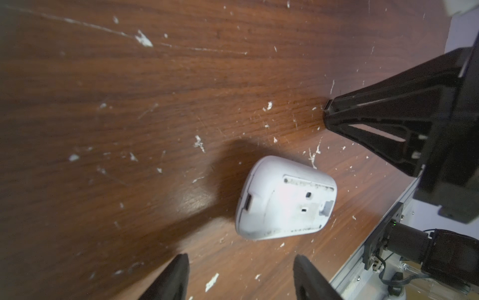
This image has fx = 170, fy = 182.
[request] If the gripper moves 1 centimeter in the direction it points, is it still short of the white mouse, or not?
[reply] yep
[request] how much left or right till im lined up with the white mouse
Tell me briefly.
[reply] Around 3.1 centimeters right.
